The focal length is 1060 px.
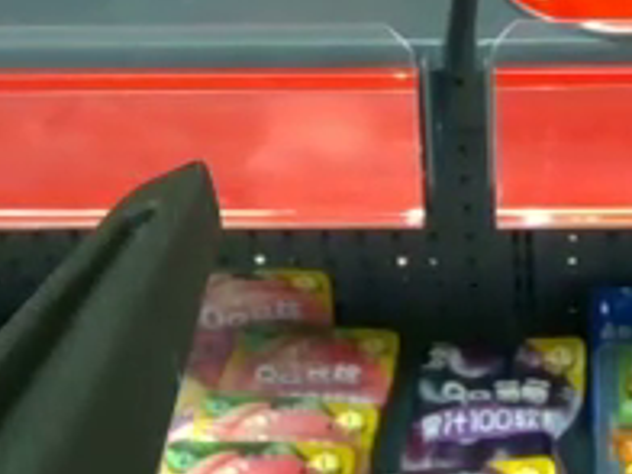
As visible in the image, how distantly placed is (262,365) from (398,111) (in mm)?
475

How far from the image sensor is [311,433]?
2.147ft

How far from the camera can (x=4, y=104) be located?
0.285m

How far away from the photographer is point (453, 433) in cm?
65.5

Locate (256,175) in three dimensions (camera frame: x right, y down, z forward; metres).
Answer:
(-0.014, -0.015, 0.274)

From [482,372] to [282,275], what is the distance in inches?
5.98

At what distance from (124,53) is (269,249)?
0.453m

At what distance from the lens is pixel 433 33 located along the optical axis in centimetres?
26.3

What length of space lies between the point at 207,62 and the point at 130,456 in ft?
0.583

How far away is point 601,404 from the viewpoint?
2.045 feet

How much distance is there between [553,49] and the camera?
25.1cm

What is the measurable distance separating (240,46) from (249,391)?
17.97 inches

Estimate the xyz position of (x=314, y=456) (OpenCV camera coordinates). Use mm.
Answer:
(1, 130, 635)

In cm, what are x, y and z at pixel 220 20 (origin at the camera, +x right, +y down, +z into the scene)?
(-2.3, -5.4, 27.8)

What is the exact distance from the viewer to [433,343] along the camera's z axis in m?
0.718

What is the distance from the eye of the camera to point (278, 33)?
269mm

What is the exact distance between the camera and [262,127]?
0.889 feet

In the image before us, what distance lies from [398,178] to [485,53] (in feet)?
0.125
